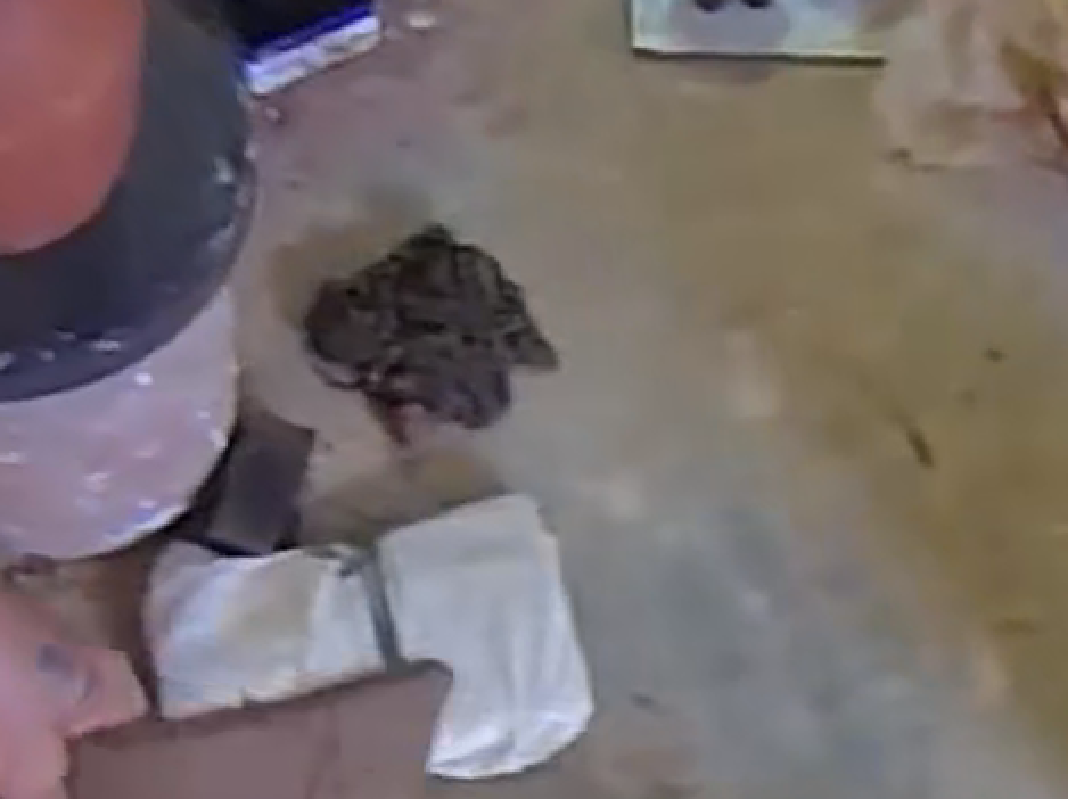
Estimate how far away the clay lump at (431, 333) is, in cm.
154.2
